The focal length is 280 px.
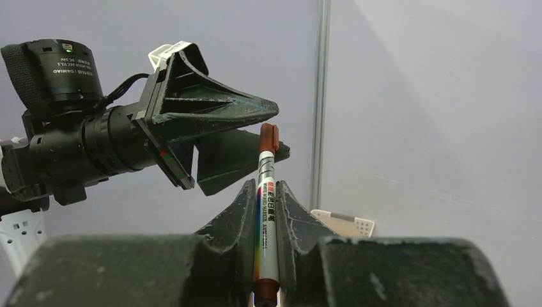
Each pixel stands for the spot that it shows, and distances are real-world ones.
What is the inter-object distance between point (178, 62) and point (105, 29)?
25.93 inches

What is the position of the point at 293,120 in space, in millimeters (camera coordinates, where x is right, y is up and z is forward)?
(80, 116, 944)

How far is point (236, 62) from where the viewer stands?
2.642ft

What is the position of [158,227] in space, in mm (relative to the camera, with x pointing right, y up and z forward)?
(-313, -205, 774)

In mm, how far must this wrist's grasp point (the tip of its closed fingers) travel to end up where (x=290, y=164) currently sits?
825

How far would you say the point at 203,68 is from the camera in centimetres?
30.3

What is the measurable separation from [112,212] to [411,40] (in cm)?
89.4

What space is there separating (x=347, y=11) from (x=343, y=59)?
143 mm

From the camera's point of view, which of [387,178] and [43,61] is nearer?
[43,61]

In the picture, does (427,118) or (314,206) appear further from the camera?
(314,206)

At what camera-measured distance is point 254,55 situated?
829mm

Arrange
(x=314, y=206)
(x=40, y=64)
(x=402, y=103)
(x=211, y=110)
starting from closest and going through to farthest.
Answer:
(x=211, y=110)
(x=40, y=64)
(x=402, y=103)
(x=314, y=206)

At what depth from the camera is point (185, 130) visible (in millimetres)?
187

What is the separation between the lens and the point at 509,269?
58.9 centimetres

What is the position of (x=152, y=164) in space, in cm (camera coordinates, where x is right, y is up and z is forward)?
(-10.3, -0.9, 24.3)

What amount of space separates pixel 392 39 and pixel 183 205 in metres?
0.751

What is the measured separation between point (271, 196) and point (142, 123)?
117 millimetres

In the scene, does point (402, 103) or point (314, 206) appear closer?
point (402, 103)

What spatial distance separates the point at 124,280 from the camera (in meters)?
0.031

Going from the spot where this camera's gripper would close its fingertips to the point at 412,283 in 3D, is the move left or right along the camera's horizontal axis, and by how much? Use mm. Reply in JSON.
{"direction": "right", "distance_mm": 17}

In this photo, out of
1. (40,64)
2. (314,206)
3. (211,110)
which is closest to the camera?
(211,110)

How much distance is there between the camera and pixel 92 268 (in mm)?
32

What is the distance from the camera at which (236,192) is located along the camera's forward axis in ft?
2.886

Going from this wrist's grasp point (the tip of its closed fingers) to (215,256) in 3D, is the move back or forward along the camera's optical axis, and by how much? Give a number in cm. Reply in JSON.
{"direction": "back", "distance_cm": 11.1}

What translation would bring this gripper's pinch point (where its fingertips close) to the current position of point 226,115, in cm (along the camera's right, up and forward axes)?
(-2.8, 4.3, 4.0)

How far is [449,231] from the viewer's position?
26.81 inches

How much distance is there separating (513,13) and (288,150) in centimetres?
64.1
